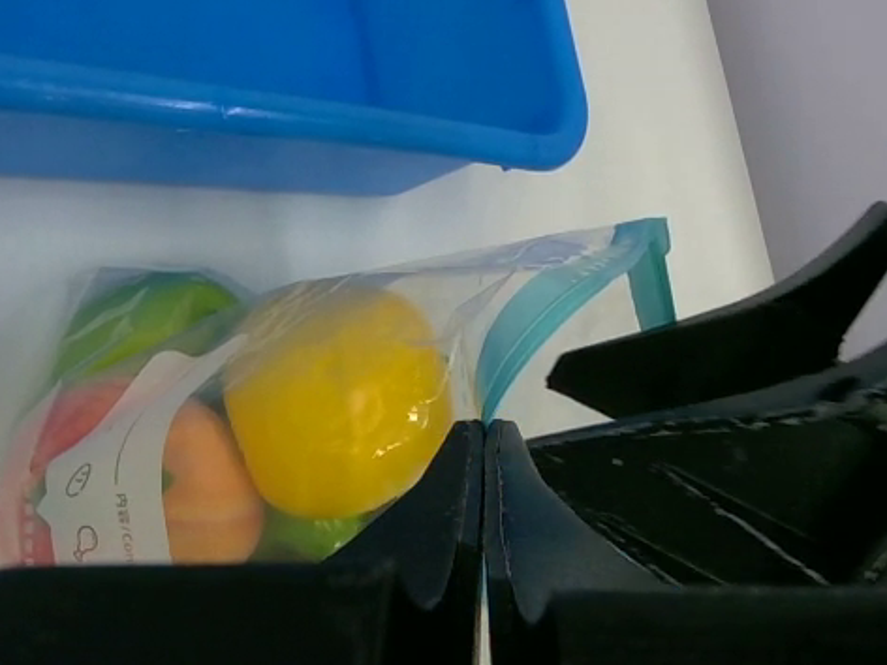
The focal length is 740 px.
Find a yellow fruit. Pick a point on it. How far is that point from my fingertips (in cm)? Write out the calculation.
Where the fingertips would meet: at (483, 441), depth ≈ 14.9 cm
Yellow fruit: at (339, 402), depth ≈ 22.7 cm
Ahead = object depth − fingertip depth = 22.7 − 14.9 = 7.8 cm
Right of the fingertips ≈ -4.4 cm
Down from the fingertips ≈ -0.2 cm
Straight-line distance = √(ahead² + right² + down²) = √(7.8² + (-4.4)² + (-0.2)²) = 9.0 cm
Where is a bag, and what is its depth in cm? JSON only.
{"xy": [213, 421], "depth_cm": 23.5}
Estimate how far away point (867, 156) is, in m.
0.674
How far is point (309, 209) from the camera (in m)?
0.402
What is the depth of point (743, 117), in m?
0.764
